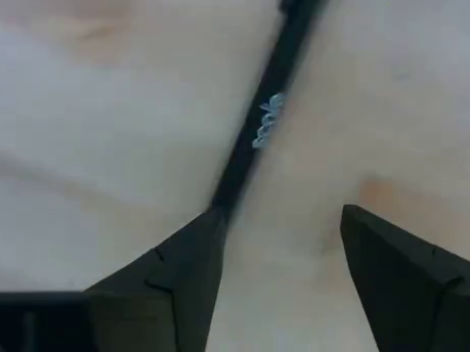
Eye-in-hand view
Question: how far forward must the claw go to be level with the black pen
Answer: 1.9 cm

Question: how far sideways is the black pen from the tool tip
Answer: Right: 0.1 cm

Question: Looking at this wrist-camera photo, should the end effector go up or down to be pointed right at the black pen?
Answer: Up

